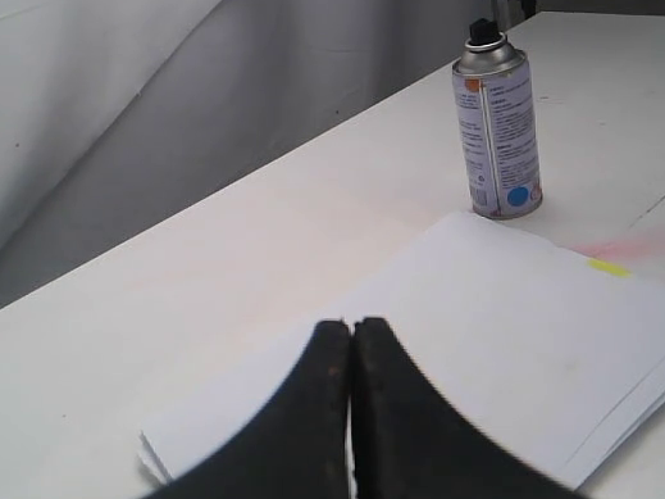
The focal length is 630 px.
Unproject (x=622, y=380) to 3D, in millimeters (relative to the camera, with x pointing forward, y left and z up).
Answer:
(362, -165, -74)

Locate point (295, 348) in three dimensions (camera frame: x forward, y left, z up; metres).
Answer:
(0.459, 0.027, -0.071)

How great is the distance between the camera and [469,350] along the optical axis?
41.5 centimetres

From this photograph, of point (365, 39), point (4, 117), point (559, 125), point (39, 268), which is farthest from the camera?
point (365, 39)

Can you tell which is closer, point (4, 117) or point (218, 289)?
point (218, 289)

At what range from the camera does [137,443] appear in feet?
1.410

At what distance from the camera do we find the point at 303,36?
1.010 m

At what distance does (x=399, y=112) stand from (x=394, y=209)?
0.760 feet

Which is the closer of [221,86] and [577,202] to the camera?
[577,202]

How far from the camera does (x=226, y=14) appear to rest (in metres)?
0.916

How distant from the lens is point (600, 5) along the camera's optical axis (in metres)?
3.230

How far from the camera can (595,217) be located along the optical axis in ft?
1.655

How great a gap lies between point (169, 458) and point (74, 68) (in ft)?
1.969

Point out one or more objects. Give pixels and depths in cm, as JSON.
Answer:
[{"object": "paper", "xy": [515, 341], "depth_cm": 41.0}, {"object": "can", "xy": [496, 135], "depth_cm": 48.9}]

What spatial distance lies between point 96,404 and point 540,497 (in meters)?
0.461

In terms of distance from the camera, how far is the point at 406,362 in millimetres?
99

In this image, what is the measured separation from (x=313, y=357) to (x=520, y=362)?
32.3 centimetres

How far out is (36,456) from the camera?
0.444 m
